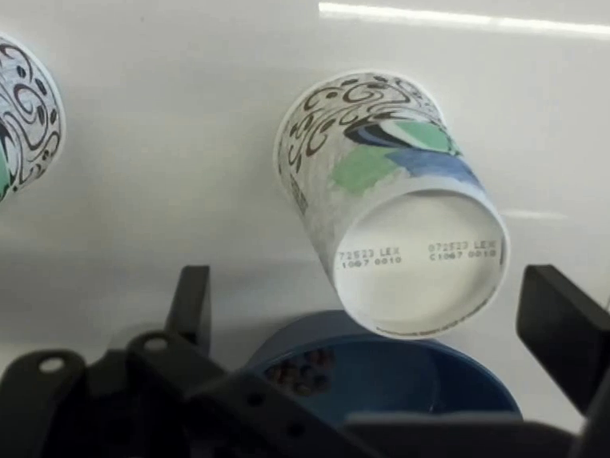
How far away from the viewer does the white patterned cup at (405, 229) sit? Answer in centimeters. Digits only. 20
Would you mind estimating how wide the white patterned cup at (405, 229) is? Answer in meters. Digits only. 0.06
